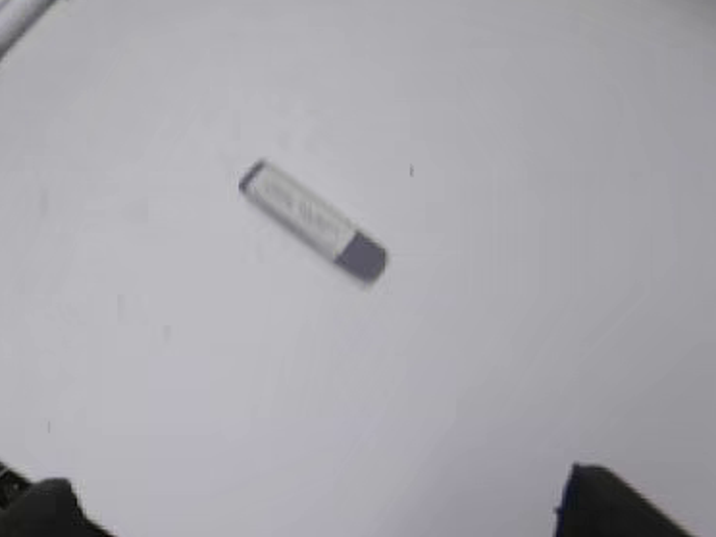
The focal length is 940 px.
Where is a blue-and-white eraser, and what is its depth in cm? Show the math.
Pixel: (270, 189)
Endpoints: (250, 172), (382, 272)
Span in the image = sqrt((382 - 250)^2 + (272 - 172)^2) = 166 px
Physical span: about 6.3 cm
Depth = focal length * physical span / span in the image = 940 * 6.3 / 166 = 35.7 cm
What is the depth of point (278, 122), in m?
0.368
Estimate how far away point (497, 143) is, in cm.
37.2
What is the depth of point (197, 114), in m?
0.366
